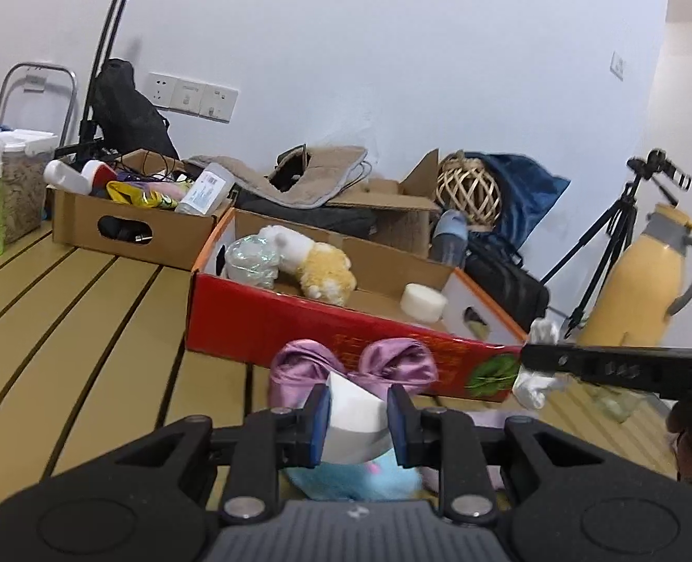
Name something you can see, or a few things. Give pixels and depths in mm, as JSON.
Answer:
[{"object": "purple satin bow", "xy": [400, 366], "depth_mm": 285}, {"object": "brown cardboard box", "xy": [130, 220], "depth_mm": 398}, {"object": "red cardboard box", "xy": [311, 329], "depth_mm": 303}, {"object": "light blue plush", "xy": [358, 481], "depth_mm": 195}, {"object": "yellow thermos jug", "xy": [645, 275], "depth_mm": 461}, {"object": "woven rattan ball", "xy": [467, 190], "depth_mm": 961}]

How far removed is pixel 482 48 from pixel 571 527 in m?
1.22

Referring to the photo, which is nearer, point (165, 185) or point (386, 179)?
point (165, 185)

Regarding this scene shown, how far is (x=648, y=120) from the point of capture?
44.24 inches

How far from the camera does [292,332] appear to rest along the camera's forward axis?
0.996 feet

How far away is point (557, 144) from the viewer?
1.10m

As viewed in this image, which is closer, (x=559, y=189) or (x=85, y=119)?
(x=85, y=119)

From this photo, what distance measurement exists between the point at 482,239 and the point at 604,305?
47.0cm

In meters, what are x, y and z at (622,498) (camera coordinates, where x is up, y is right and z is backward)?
(-0.037, 0.047, -0.046)

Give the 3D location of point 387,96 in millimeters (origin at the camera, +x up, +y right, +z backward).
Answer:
(503, 110, -972)

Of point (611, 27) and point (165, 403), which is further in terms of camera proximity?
point (611, 27)

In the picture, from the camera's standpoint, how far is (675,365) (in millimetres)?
119

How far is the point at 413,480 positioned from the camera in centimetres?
21.5

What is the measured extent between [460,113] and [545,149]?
336 millimetres

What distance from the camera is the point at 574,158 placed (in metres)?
1.13

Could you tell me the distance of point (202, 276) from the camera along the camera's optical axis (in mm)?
274

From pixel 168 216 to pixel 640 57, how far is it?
1.70 metres

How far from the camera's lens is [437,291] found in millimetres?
551
